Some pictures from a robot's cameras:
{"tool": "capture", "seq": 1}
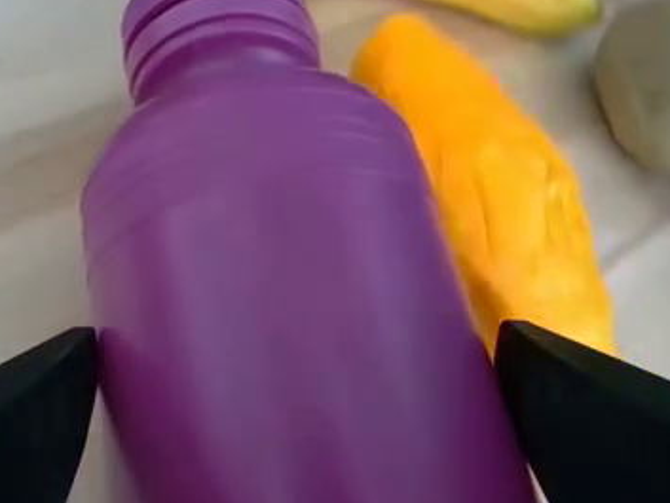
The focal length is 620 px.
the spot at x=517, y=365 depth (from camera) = 10 cm
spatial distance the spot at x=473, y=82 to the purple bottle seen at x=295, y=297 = 10 cm
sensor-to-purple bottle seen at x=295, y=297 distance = 9 cm
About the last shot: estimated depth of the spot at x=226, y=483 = 8 cm
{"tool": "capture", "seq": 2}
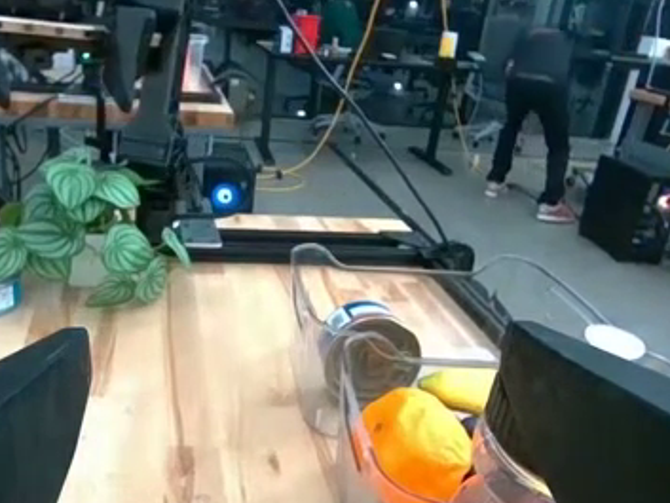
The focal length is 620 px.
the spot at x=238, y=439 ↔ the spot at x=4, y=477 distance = 44 cm
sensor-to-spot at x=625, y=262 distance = 332 cm
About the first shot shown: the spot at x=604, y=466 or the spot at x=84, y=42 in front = The spot at x=604, y=466
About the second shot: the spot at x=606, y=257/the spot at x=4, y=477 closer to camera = The spot at x=4, y=477
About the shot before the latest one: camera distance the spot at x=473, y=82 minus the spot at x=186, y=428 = 8 cm
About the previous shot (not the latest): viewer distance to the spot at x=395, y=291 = 9 cm
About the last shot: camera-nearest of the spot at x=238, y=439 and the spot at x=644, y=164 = The spot at x=238, y=439
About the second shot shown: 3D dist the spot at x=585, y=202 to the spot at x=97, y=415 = 349 cm
